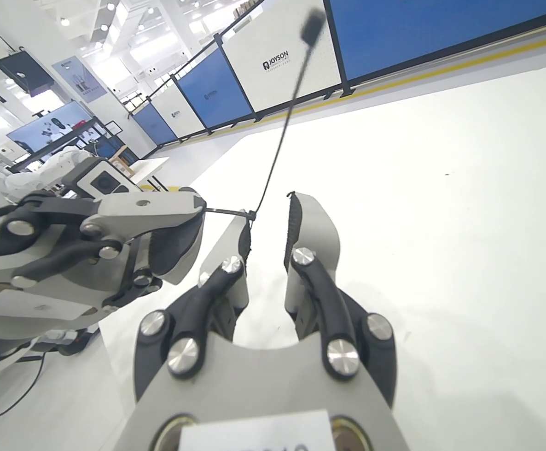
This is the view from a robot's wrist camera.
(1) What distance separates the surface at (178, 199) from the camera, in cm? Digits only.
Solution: 11.2
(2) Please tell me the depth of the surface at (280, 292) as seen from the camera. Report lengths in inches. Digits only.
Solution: 8.7
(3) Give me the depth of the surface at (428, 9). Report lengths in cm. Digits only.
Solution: 138.1
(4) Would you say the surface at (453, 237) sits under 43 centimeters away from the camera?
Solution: yep
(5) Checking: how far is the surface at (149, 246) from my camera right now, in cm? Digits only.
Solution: 11.8
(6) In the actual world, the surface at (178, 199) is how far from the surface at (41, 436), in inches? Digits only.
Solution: 79.2
